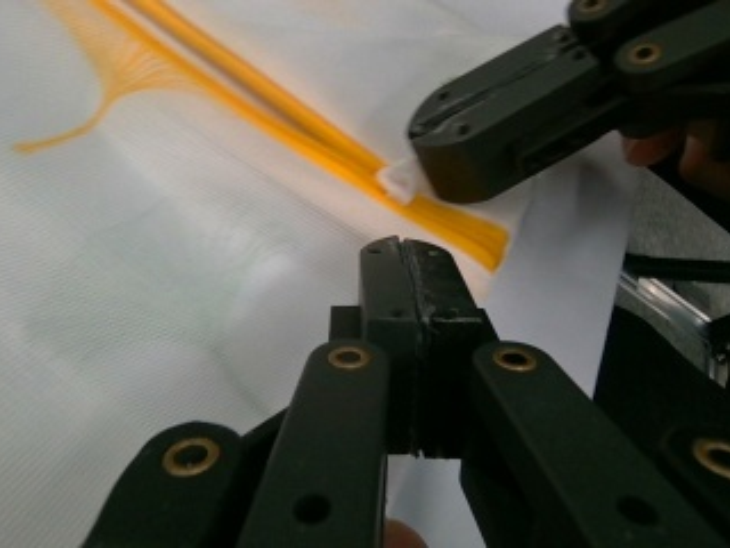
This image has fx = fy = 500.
### Between point <233, 259> and point <457, 320>, which is nearer the lens?
Point <457, 320>

### is there a white slider here
(Y/N)
Y

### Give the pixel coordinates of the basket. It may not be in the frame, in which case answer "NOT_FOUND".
NOT_FOUND

### How far away from the viewer does point <635, 69> sit?
Approximately 96 mm

